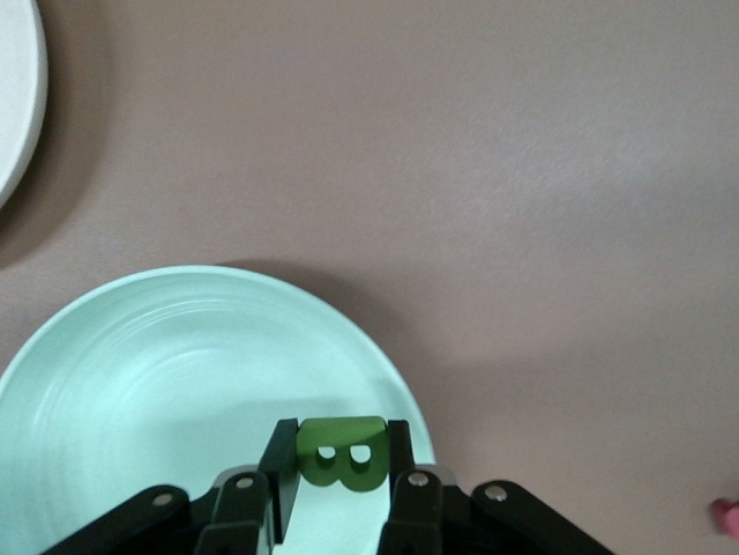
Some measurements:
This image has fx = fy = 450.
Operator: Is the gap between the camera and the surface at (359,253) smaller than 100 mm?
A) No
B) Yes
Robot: A
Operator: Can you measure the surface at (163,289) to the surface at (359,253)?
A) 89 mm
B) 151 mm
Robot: A
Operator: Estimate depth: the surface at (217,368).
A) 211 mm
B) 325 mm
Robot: A
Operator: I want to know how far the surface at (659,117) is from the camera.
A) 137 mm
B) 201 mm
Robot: B
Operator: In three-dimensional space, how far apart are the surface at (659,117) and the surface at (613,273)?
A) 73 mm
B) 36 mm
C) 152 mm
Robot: A
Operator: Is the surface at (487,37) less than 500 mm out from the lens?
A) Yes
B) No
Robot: A
